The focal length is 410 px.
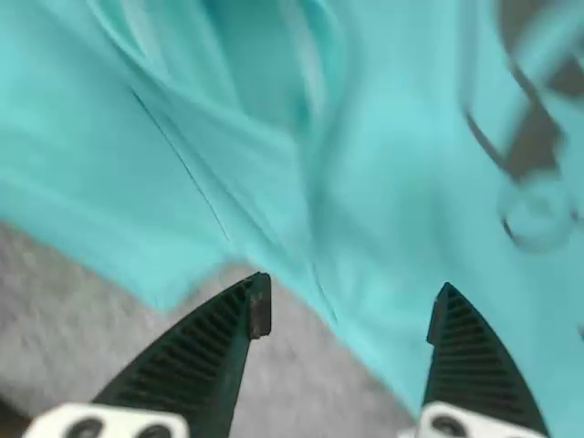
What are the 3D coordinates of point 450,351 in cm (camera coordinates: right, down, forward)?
(3.4, 3.0, 9.3)

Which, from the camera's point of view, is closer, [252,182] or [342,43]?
[342,43]

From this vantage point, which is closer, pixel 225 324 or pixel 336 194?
pixel 225 324

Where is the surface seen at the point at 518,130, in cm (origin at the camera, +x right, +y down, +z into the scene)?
(7.0, -2.9, 13.3)

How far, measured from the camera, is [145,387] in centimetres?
8.3

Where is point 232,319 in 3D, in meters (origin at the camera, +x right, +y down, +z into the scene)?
(-0.018, 0.026, 0.108)

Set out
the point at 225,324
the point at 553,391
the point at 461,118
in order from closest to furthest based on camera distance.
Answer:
the point at 225,324, the point at 461,118, the point at 553,391

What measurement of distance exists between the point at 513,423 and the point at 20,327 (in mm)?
200

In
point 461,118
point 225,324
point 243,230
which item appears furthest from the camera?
point 243,230

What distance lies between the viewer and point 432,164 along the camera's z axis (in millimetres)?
140

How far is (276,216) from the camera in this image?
15.2 cm

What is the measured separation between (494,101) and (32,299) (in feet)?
0.644

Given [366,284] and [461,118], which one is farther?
[366,284]

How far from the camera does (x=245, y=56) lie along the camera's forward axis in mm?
126

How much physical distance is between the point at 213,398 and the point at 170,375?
11 millimetres

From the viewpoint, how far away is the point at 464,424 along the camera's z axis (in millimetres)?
72

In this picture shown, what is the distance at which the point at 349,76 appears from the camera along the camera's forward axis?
5.01 inches

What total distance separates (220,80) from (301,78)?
0.025m

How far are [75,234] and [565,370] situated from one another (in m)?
0.216

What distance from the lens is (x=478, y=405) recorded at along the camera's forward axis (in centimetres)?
7.7

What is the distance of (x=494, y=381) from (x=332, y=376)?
119mm

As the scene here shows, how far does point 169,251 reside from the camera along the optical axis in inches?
6.40

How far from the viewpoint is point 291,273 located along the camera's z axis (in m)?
0.164
